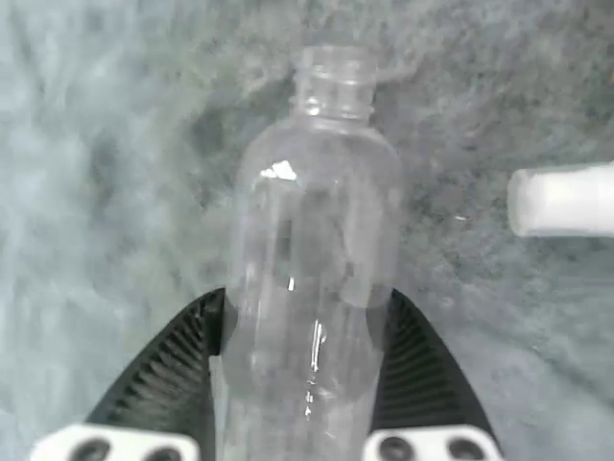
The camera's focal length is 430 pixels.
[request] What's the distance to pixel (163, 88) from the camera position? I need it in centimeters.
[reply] 14.0 centimeters
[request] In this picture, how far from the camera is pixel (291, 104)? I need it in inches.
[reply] 5.1 inches
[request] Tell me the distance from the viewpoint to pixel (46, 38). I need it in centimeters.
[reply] 14.6 centimeters
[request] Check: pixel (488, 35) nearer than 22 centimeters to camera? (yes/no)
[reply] yes
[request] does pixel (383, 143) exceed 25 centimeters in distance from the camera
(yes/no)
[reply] no
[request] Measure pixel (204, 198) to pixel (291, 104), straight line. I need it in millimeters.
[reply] 42 millimeters
